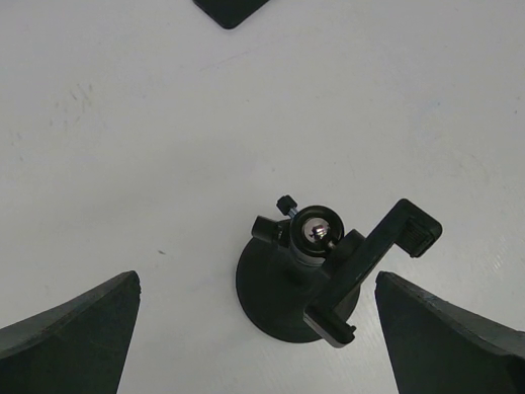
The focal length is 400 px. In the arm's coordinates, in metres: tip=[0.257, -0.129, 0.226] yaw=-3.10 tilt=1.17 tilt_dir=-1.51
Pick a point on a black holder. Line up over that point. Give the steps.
Black holder: at (300, 246)
Spot straight below the gripper: (269, 321)
Offset right in the image ≈ 0.020 m
Offset up in the image ≈ 0.024 m
Image right, in the arm's axes = (cos(yaw), sin(yaw)) = (cos(-3.10), sin(-3.10)) = (-0.999, -0.042)
Image up, in the arm's axes = (-sin(yaw), cos(yaw)) = (0.042, -0.999)
Move = offset right × image right + offset up × image up = 0.020 × (-0.999, -0.042) + 0.024 × (0.042, -0.999) = (-0.019, -0.025) m
New position = tip + move = (0.257, -0.129) + (-0.019, -0.025) = (0.238, -0.154) m
Length of the move = √((-0.019)² + (-0.025)²) = 0.031 m
Lined up before moving (within 0.02 m)? 0.031 ≥ 0.02, so no
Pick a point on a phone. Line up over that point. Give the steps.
Phone: at (229, 5)
Spot straight below the gripper: (269, 321)
Offset right in the image ≈ -0.045 m
Offset up in the image ≈ 0.348 m
Image right, in the arm's axes = (cos(yaw), sin(yaw)) = (cos(-3.10), sin(-3.10)) = (-0.999, -0.042)
Image up, in the arm's axes = (-sin(yaw), cos(yaw)) = (0.042, -0.999)
Move = offset right × image right + offset up × image up = -0.045 × (-0.999, -0.042) + 0.348 × (0.042, -0.999) = (0.060, -0.346) m
New position = tip + move = (0.257, -0.129) + (0.060, -0.346) = (0.317, -0.475) m
Length of the move = √(0.060² + (-0.346)²) = 0.351 m
Lined up before moving (within 0.02 m)? 0.351 ≥ 0.02, so no
